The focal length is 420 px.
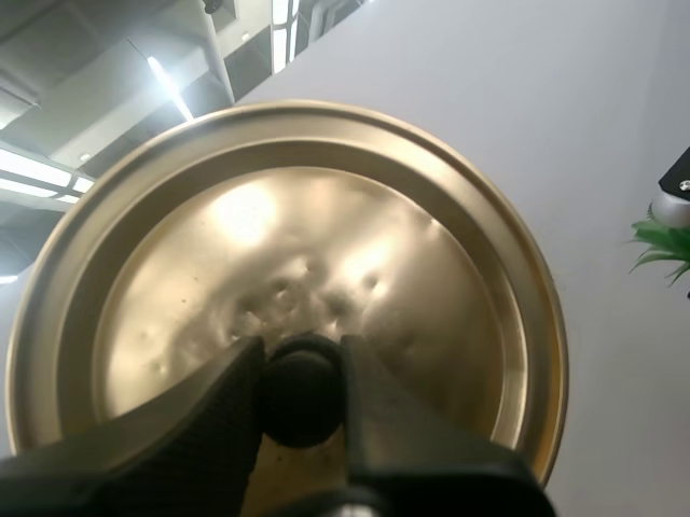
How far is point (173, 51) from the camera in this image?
6.503 feet

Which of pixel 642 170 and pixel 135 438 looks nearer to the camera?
pixel 135 438

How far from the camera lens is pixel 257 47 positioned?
2466mm

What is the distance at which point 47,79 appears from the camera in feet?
5.039

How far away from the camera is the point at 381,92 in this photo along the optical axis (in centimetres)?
45.2

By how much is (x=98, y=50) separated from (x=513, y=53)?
5.655 feet

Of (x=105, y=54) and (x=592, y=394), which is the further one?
(x=105, y=54)

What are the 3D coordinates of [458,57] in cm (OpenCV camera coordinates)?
(11.9, -22.6, 47.0)

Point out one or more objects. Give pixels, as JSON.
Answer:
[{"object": "golden pot lid", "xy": [325, 270]}]

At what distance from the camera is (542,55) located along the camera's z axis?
49.1 cm

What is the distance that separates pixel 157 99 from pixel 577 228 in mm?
2182

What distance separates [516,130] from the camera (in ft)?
1.593

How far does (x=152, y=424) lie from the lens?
69 mm

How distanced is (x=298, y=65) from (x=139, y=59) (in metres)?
1.780

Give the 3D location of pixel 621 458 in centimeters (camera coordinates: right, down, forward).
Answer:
(34.2, 25.6, 52.8)

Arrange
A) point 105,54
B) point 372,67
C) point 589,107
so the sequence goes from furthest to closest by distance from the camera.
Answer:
point 105,54 → point 589,107 → point 372,67

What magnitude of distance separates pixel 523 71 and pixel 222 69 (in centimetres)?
222.0

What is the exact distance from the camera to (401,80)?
0.457 m
